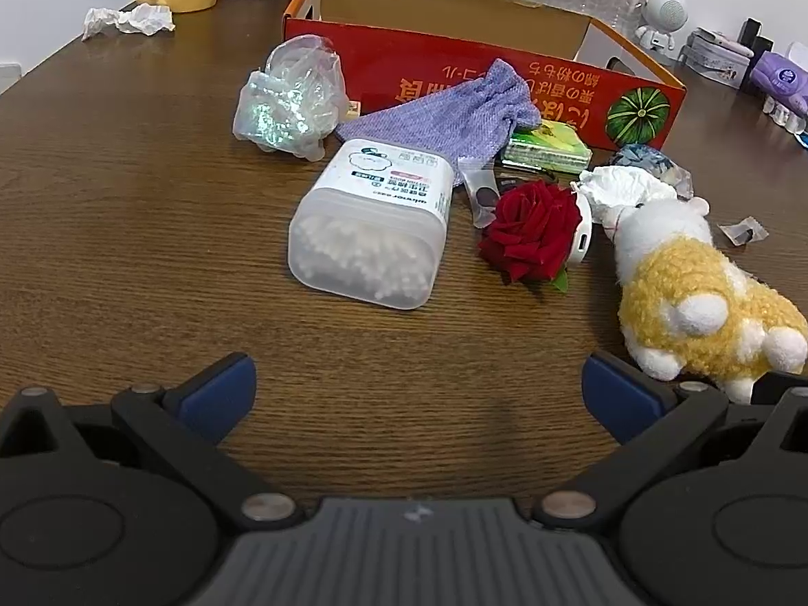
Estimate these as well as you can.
The depth of the red rose at 527,243 is 25 cm.
The span of the red rose at 527,243 from edge to edge is 4 cm.
In this image, the depth of the red cardboard box is roughly 35 cm.
Relative to the camera, the purple cloth pouch at 470,119 sits at a depth of 36 cm.
